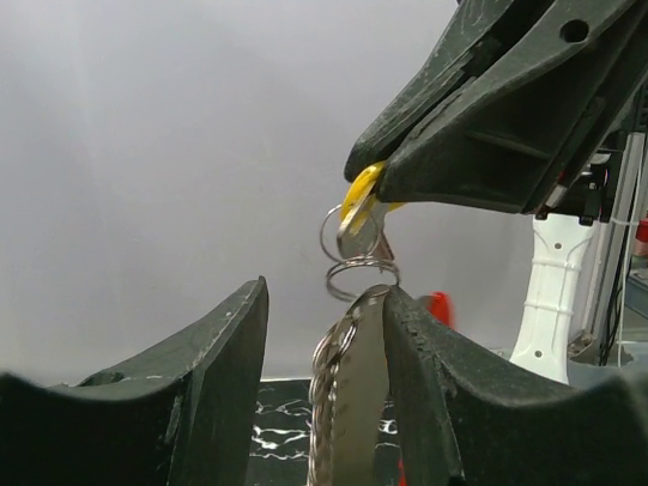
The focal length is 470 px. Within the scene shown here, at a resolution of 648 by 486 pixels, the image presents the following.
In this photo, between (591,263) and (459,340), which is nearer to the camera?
(459,340)

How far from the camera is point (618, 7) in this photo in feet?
0.455

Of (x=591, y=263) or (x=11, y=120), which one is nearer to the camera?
(x=11, y=120)

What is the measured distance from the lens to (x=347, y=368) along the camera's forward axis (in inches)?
5.29

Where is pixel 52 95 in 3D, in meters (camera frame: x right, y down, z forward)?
(-0.370, -0.201, 0.633)

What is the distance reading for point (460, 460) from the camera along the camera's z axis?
6.1cm

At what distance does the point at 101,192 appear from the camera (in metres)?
0.685

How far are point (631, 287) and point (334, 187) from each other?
246.0 centimetres

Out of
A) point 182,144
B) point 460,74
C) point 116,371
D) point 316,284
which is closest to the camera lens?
point 116,371

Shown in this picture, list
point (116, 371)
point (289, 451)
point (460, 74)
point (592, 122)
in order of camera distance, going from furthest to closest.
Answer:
point (289, 451) → point (592, 122) → point (460, 74) → point (116, 371)

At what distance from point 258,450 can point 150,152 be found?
1.427 ft

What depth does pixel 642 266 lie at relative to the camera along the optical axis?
8.497 ft

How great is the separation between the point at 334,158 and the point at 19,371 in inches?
25.51

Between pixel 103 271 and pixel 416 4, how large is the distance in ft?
1.964

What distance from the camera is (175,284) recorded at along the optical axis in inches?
29.29

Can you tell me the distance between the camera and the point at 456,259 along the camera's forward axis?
2.488 ft

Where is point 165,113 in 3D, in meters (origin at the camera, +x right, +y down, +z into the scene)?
(-0.218, -0.179, 0.644)

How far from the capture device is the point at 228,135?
0.658 m

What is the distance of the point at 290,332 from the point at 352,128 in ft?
1.137

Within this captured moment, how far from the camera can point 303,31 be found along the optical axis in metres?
0.610

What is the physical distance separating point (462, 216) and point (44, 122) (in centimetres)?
62.3

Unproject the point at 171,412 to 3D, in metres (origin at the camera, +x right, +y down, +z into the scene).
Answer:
(-0.020, 0.023, 0.063)
